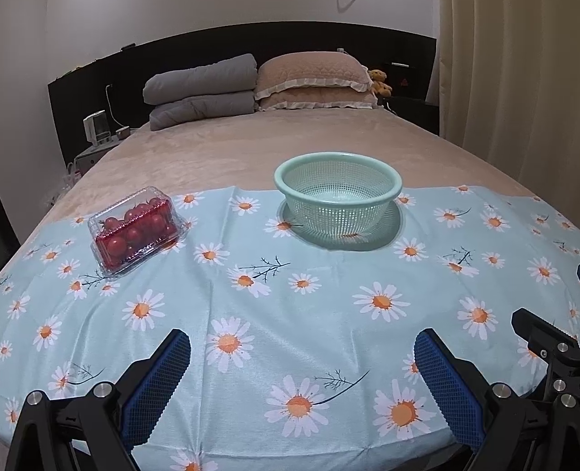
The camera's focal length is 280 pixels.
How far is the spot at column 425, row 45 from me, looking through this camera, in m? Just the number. 1.573
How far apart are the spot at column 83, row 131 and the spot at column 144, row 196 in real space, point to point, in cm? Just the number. 191.3
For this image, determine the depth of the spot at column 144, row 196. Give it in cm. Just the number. 44.3
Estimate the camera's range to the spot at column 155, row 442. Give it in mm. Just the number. 195
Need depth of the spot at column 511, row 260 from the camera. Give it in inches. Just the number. 13.5
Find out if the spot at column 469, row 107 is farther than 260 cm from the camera Nope.
